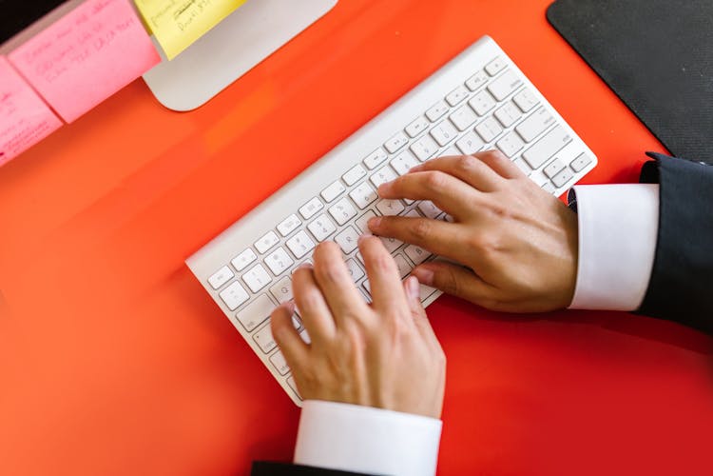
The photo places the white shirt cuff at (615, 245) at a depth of 23.5 in.
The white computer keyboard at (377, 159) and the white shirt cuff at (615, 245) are 6.9 in apart.
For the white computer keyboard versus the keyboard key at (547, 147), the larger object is the white computer keyboard.
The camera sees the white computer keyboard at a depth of 24.4 in.
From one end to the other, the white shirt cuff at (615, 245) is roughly 3.4 in.
